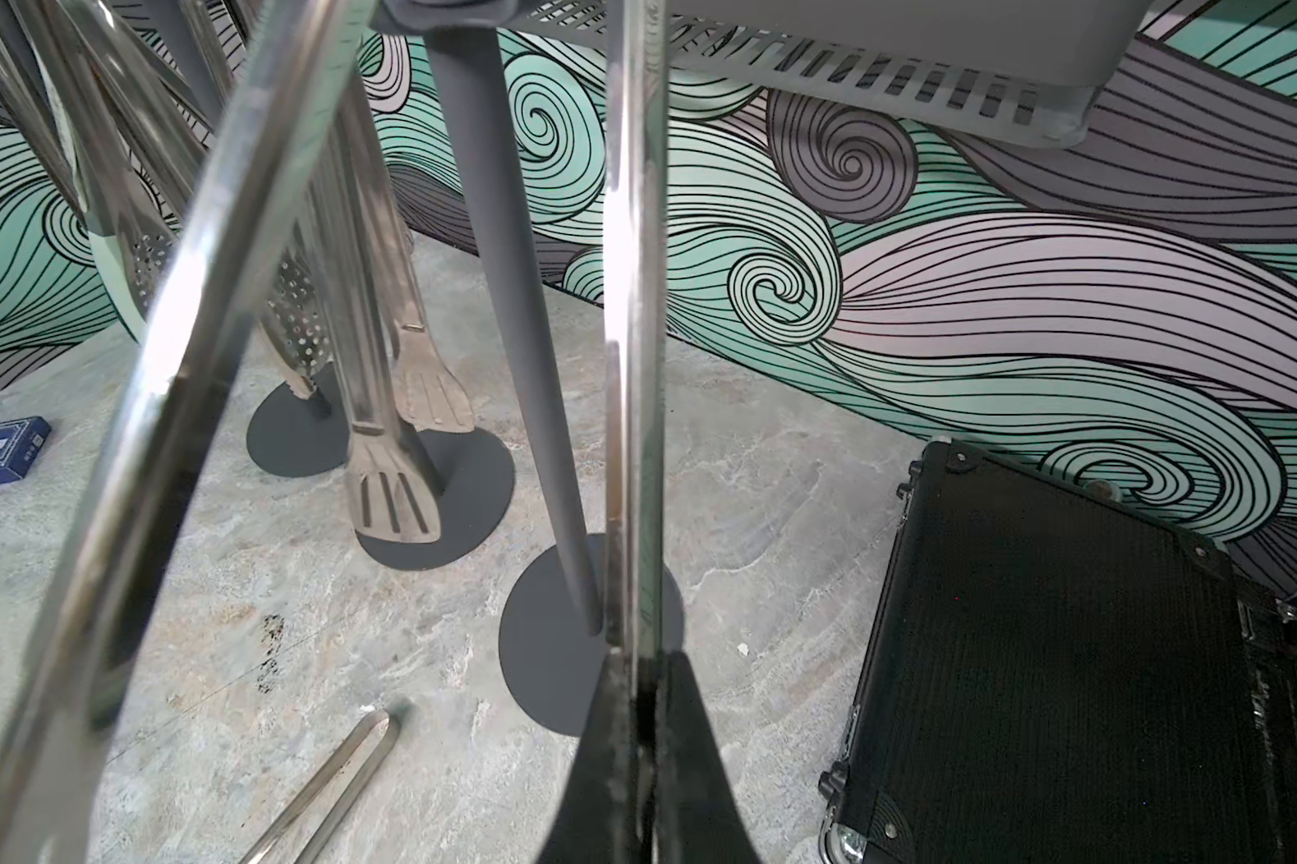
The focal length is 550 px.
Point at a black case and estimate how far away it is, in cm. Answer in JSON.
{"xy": [1078, 708], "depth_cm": 34.4}
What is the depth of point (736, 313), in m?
0.595
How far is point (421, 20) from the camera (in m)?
0.133
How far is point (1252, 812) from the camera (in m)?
0.312
